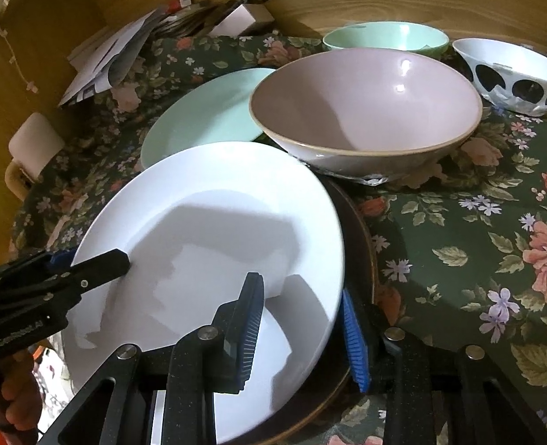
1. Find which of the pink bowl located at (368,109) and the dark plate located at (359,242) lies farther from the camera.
pink bowl
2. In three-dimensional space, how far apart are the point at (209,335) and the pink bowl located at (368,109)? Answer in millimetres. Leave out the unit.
210
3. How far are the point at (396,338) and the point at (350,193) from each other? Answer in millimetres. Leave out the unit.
116
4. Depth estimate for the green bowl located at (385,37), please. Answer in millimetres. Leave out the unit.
273
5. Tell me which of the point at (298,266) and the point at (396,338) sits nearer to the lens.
point at (396,338)
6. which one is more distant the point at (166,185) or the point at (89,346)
point at (166,185)
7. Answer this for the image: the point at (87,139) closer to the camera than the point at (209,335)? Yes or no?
no
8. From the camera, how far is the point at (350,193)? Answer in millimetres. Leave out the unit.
171
